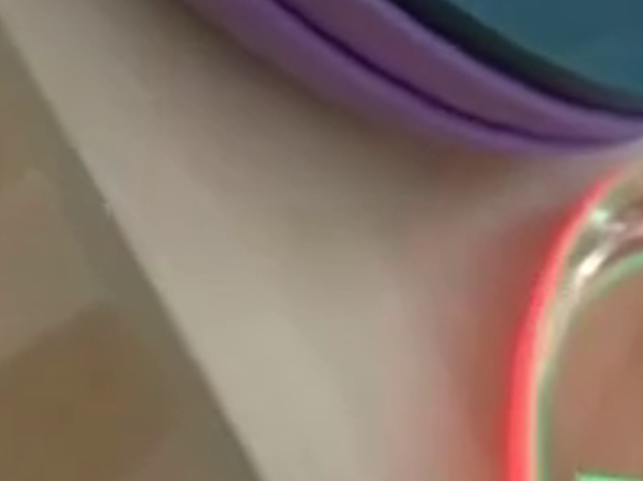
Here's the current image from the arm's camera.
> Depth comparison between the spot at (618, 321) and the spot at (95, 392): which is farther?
spot at (95, 392)
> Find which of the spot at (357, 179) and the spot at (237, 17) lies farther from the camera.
spot at (357, 179)
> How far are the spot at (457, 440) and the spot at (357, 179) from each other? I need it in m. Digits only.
0.051
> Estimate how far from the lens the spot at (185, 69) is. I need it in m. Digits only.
0.178
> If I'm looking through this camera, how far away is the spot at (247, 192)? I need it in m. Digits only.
0.180
